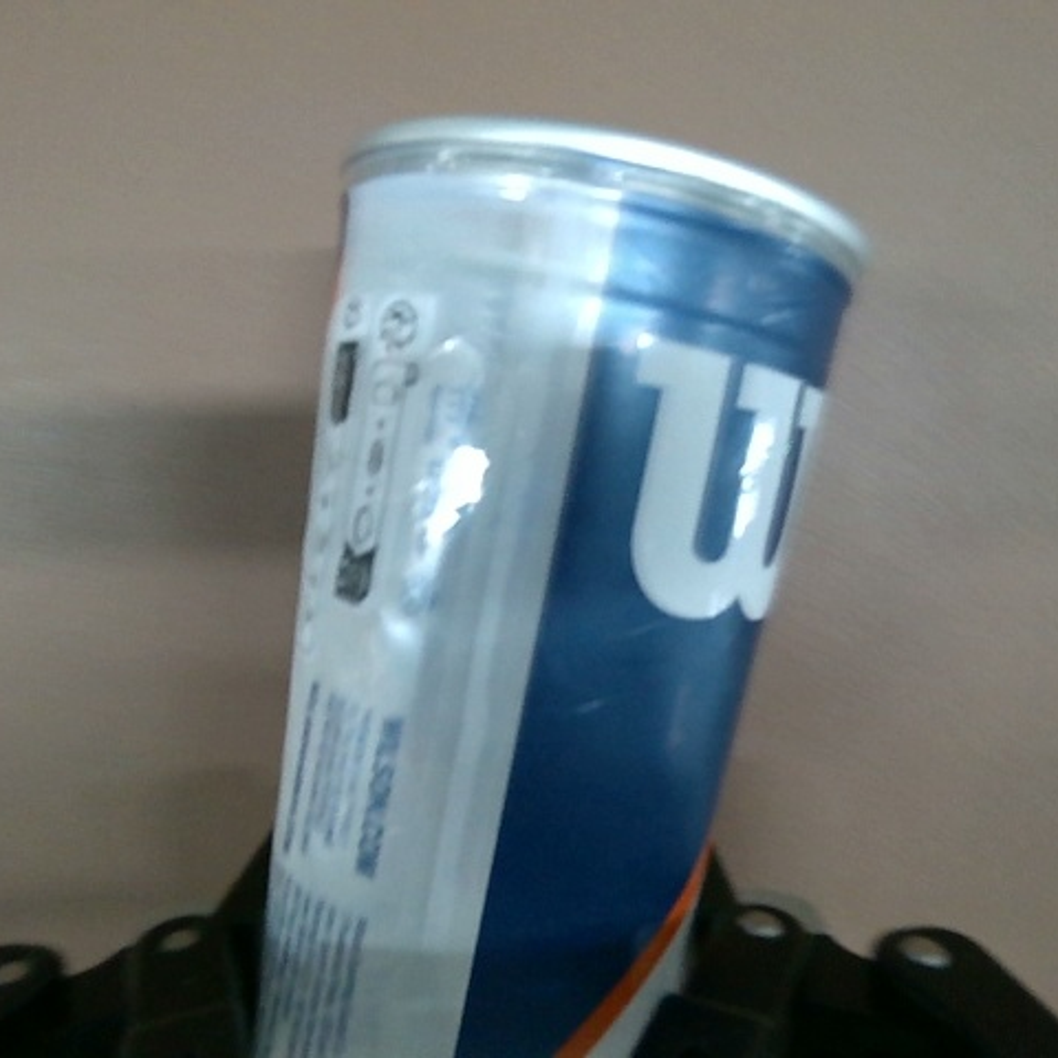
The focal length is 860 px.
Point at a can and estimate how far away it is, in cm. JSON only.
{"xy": [583, 331], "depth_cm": 9.0}
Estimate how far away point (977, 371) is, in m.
0.17
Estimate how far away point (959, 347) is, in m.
0.17
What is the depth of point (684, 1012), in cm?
8.9
